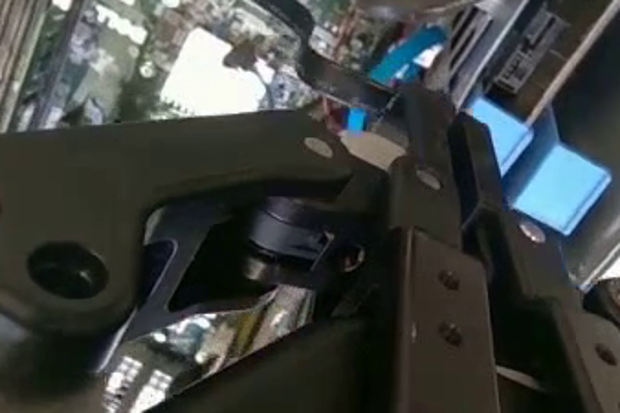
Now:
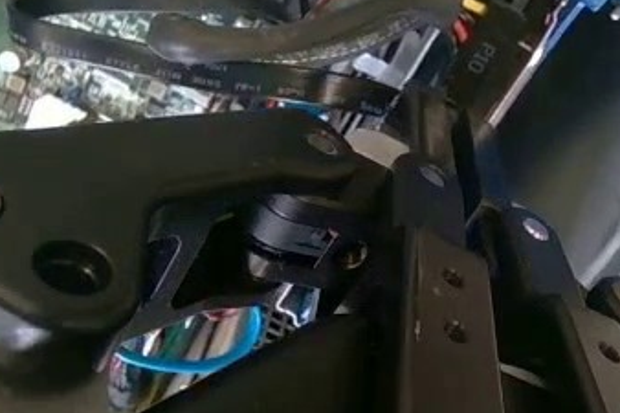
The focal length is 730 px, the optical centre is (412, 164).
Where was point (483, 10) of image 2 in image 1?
out of view
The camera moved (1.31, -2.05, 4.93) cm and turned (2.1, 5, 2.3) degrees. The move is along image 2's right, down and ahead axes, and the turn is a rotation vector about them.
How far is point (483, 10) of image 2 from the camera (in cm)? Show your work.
Same point in image 1: out of view, so can't triangulate
Estimated depth ≈ 15.3 cm
